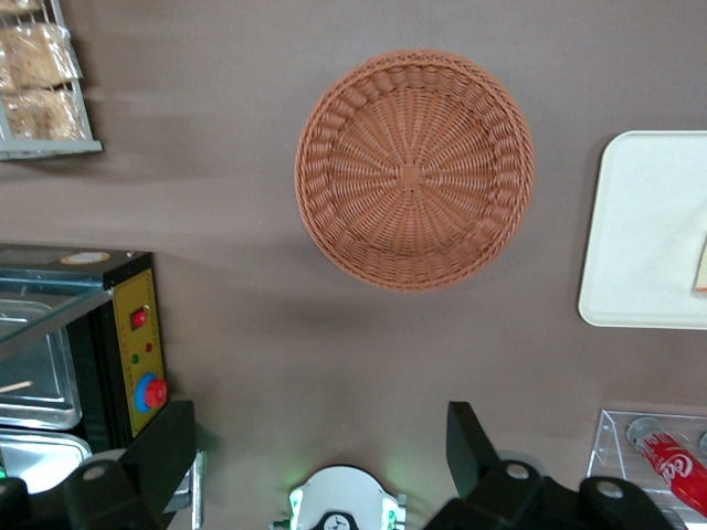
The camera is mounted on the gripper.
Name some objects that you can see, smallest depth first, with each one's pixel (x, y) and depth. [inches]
1. plastic-wrapped bread: [43, 55]; 21.2 in
2. red soda bottle: [685, 476]; 21.4 in
3. plastic-wrapped bread: [34, 114]; 21.7 in
4. black and yellow oven: [82, 368]; 22.2 in
5. round wicker basket: [414, 169]; 22.4 in
6. white rectangular tray: [647, 237]; 22.6 in

